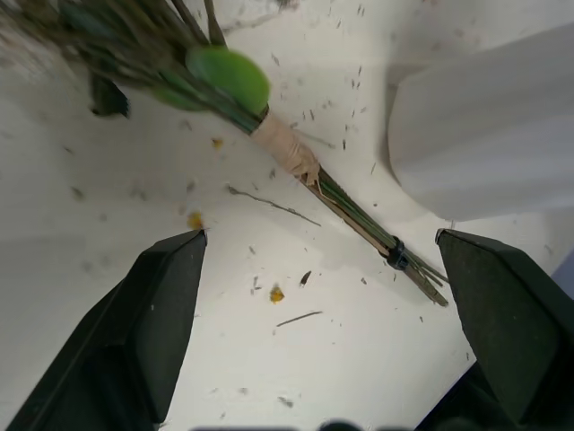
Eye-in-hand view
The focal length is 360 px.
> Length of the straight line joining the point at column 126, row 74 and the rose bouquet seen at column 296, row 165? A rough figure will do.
6 centimeters
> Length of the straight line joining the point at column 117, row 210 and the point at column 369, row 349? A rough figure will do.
13 centimeters
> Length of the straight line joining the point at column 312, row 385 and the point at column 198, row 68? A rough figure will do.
14 centimeters
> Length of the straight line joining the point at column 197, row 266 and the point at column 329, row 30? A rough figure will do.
12 centimeters
